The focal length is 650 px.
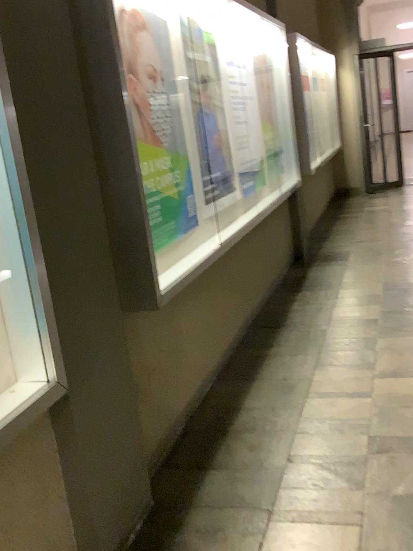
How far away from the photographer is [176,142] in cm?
328

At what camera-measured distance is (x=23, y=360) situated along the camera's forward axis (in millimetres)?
1867

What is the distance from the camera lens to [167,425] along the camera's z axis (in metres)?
3.04

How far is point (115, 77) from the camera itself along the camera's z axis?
93.6 inches

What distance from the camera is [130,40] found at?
2863mm

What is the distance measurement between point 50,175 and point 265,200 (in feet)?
8.85

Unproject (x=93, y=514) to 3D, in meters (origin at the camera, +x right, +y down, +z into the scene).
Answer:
(-0.38, 0.80, 2.25)

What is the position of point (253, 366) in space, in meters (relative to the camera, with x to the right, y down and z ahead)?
(0.28, 0.54, 3.88)

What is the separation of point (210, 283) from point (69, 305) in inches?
62.9

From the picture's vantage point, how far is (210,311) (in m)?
3.66

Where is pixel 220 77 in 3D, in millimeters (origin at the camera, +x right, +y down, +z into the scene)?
(80, -1207, 3923)

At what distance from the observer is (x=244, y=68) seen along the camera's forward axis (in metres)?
4.42

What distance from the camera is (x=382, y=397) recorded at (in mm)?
3211

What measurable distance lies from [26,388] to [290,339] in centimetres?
259

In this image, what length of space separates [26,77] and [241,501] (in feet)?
5.60

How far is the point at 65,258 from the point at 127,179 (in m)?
0.53

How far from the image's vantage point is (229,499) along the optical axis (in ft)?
8.44

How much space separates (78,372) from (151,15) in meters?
1.74
